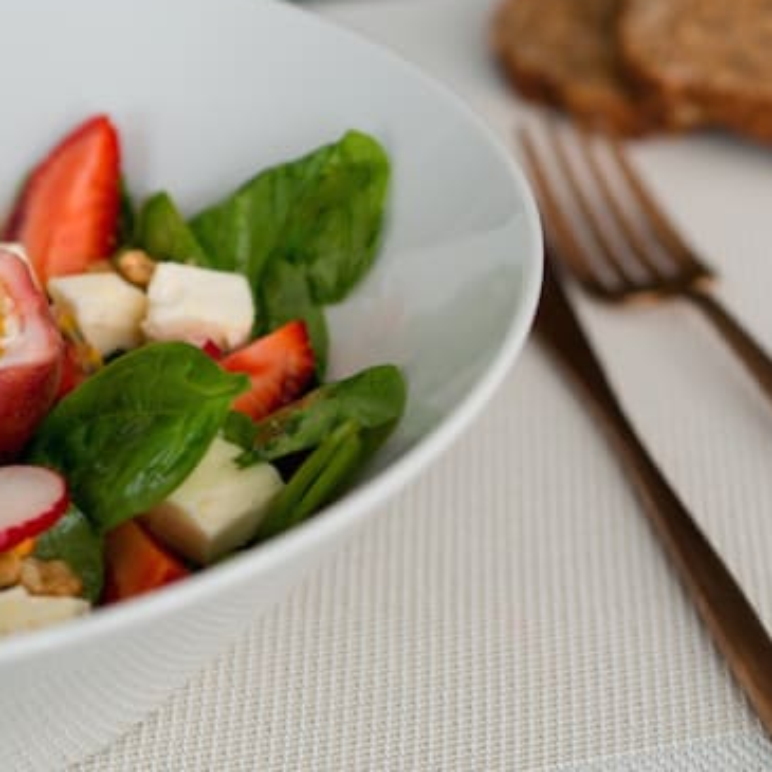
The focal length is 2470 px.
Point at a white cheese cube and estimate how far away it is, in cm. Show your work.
Pixel: (216, 506)
Edges: (163, 542), (269, 464)
Apparent span = √((269 − 163)² + (542 − 464)²) = 132 px
Actual span ≈ 2.1 cm
Distance = focal length × actual span / apparent span = 2470 × 2.1 / 132 = 39.3 cm
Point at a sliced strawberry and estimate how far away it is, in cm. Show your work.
Pixel: (70, 201)
Edges: (41, 280), (104, 117)
Apparent span = √((104 − 41)² + (280 − 117)²) = 175 px
Actual span ≈ 3.3 cm
Distance = focal length × actual span / apparent span = 2470 × 3.3 / 175 = 46.6 cm
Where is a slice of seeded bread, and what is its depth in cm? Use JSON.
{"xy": [584, 39], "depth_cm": 63.3}
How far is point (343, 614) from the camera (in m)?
0.426
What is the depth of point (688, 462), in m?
0.469
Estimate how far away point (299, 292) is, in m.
0.447
